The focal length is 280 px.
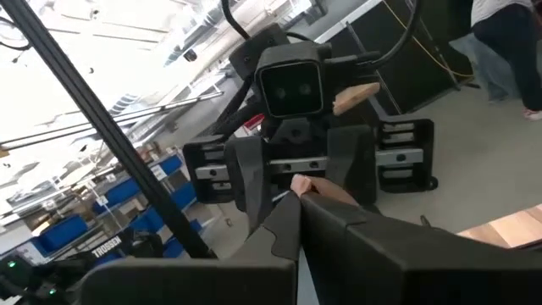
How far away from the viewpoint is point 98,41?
11.200 ft

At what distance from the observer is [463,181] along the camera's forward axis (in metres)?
2.21

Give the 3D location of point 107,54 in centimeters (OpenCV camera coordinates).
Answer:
(-219.9, -134.1, 361.4)

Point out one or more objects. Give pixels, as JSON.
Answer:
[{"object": "brown paper wad", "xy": [333, 191]}]

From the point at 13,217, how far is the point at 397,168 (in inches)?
170.77

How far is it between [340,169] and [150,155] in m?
5.02

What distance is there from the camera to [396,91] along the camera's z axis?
4044mm

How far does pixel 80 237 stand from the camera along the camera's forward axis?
321.2 cm

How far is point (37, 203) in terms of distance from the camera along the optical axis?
3.31m

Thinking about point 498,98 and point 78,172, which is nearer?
point 498,98

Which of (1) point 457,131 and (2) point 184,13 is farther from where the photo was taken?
(2) point 184,13

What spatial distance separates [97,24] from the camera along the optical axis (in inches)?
127.78

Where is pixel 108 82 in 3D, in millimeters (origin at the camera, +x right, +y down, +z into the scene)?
(-2364, -1052, 3930)

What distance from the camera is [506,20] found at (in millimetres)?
2086

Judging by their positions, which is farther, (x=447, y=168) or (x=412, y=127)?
(x=447, y=168)

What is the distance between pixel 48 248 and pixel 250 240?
3999mm

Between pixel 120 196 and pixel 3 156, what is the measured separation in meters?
1.33

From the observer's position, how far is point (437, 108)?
4052 millimetres
